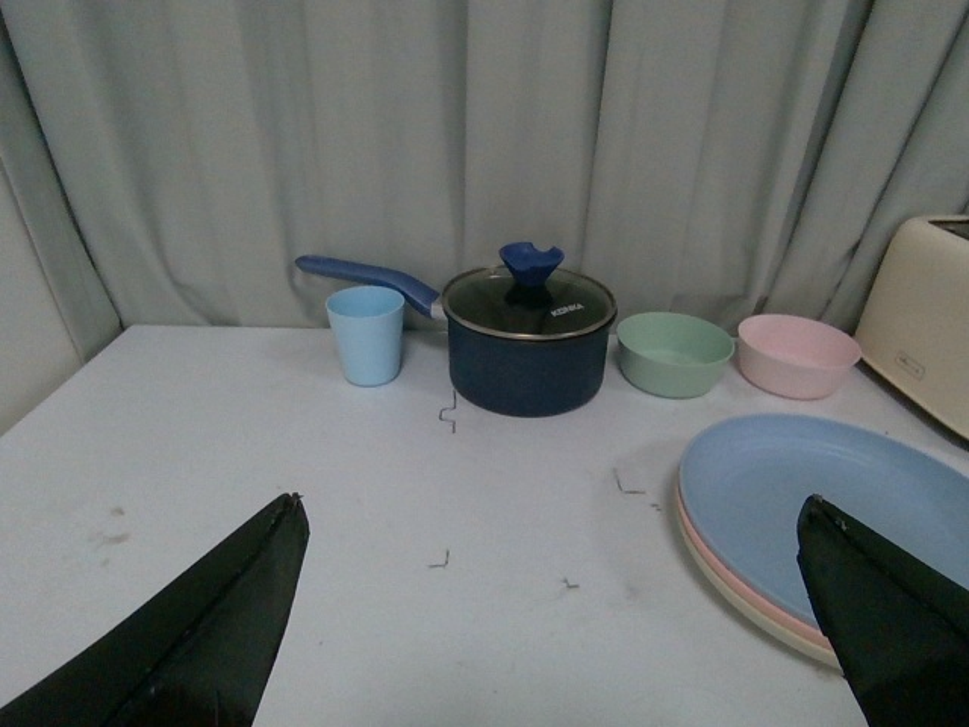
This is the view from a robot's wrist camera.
**How far must the fingertips go to be at the blue plate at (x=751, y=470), in cm?**
~44.4 centimetres

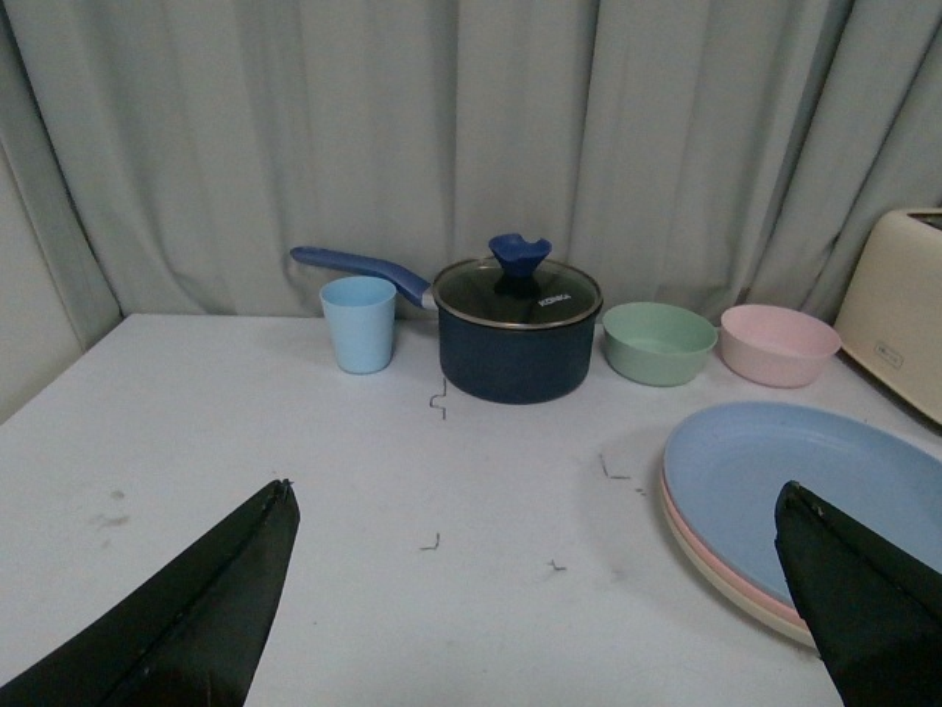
**How far must the fingertips go to be at the light blue plate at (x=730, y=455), in cm?**
~44.5 centimetres

